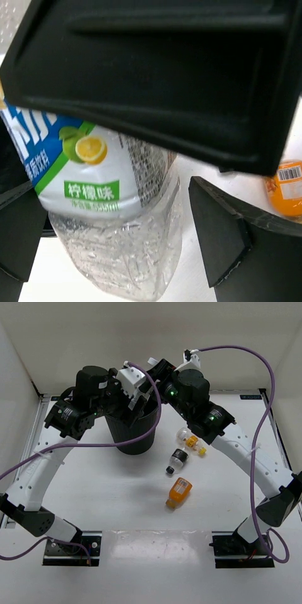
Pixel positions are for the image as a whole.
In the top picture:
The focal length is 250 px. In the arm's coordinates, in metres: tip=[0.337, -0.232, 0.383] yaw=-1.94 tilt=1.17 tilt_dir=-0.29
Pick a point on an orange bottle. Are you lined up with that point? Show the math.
Orange bottle: at (288, 189)
Spot straight below the gripper: (119, 181)
Error right in the picture ≈ 0.211 m
Error up in the picture ≈ 0.027 m (measured parallel to the ground, though from here the point appears below the landing spot)
Picture right, in the arm's axes = (cos(yaw), sin(yaw)) = (cos(-1.94), sin(-1.94)) = (-0.361, -0.933)
Picture up, in the arm's axes = (-sin(yaw), cos(yaw)) = (0.933, -0.361)
Move = error right × picture right + error up × picture up = 0.211 × (-0.361, -0.933) + 0.027 × (0.933, -0.361) = (-0.051, -0.207) m
New position = tip + move = (0.337, -0.232) + (-0.051, -0.207) = (0.286, -0.439) m
Length of the move = √((-0.051)² + (-0.207)²) = 0.213 m
Lined up (within 0.02 m)? 0.213 ≥ 0.02, so no
